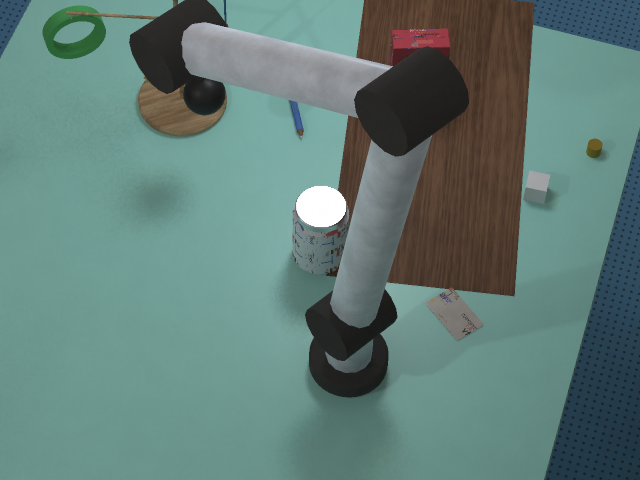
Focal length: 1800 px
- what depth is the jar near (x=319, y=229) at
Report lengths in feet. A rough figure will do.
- roughly 9 feet
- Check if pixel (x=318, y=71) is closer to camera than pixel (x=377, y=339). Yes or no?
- yes
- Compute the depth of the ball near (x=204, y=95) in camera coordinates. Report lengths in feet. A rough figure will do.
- roughly 9 feet
